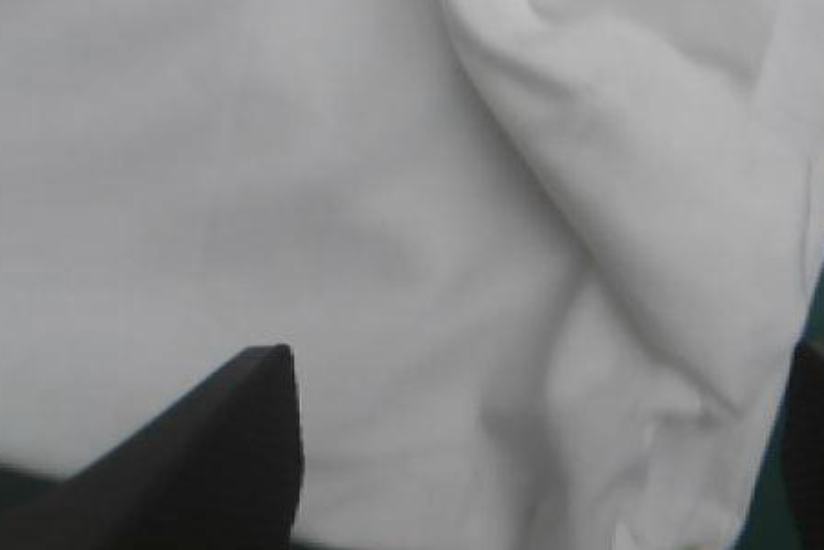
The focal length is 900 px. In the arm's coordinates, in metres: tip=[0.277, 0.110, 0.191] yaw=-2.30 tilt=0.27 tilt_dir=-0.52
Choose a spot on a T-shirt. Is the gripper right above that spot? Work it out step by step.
T-shirt: at (658, 141)
Where the gripper would land: (554, 257)
Offset right in the image ~ 0.025 m
Offset up in the image ~ 0.030 m
Image right, in the arm's axes = (cos(yaw), sin(yaw)) = (cos(-2.30), sin(-2.30)) = (-0.666, -0.746)
Image up, in the arm's axes = (-sin(yaw), cos(yaw)) = (0.746, -0.666)
Move = offset right * image right + offset up * image up = 0.025 * (-0.666, -0.746) + 0.030 * (0.746, -0.666) = (0.006, -0.039) m
Goal = tip + move = (0.277, 0.110) + (0.006, -0.039) = (0.283, 0.071) m
Distance to move = sqrt(0.006**2 + (-0.039)**2) = 0.039 m
Lined up (within 0.02 m)? 0.039 >= 0.02, so no
